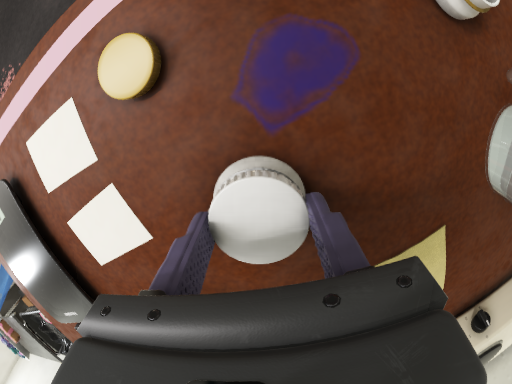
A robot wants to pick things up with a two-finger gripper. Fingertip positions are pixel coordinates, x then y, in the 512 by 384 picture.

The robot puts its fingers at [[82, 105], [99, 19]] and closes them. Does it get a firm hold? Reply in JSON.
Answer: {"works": false, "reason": "misses"}

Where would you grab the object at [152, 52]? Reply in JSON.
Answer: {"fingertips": [[122, 113], [143, 20]]}

